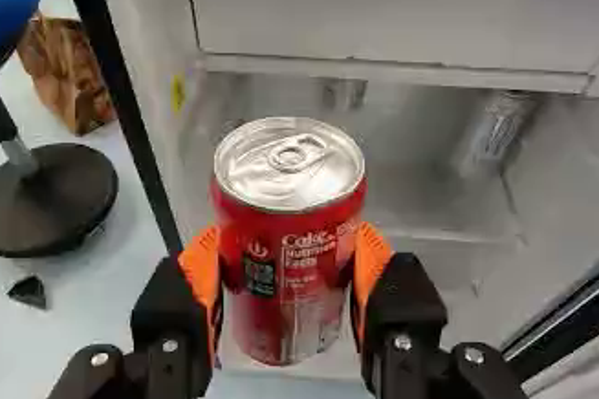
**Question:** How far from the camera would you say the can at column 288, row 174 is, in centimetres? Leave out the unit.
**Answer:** 14.7

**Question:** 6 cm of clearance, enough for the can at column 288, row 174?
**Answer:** Yes

